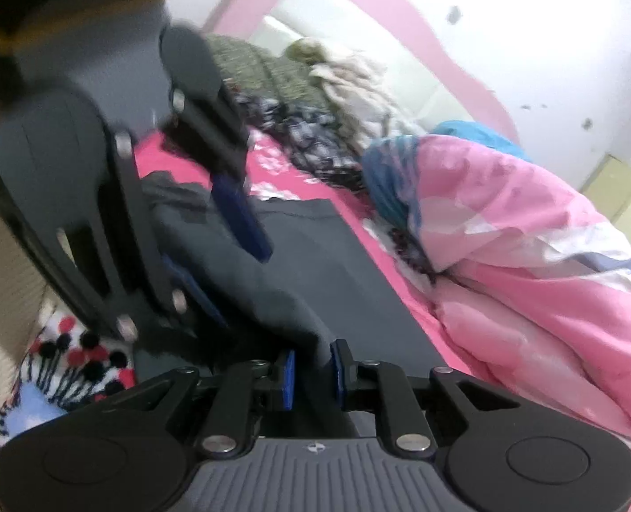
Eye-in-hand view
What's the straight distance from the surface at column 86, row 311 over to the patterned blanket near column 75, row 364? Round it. About 7 cm.
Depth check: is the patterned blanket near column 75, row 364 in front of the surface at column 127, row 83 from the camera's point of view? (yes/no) No.
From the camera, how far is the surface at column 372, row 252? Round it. About 48 cm.
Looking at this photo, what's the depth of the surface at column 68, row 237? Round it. About 8 cm.
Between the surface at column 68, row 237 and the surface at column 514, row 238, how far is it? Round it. About 44 cm.
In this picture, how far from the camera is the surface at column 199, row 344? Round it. About 16 cm.
